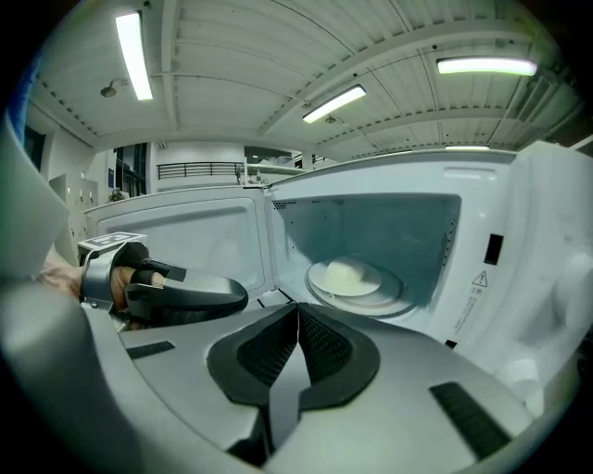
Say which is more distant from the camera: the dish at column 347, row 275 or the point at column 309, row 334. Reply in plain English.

Between the dish at column 347, row 275 and the point at column 309, row 334, the more distant from the lens is the dish at column 347, row 275.

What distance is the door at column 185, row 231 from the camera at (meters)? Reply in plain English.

The depth of the door at column 185, row 231 is 0.196 m.

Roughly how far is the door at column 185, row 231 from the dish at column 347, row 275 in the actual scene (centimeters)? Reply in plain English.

Measured point to point, the door at column 185, row 231 and the dish at column 347, row 275 are 29.5 cm apart.

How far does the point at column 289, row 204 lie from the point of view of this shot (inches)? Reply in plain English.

The point at column 289, row 204 sits 11.7 in from the camera.

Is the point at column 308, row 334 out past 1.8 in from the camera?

Yes

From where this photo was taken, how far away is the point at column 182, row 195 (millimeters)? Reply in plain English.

The point at column 182, row 195 sits 180 mm from the camera.

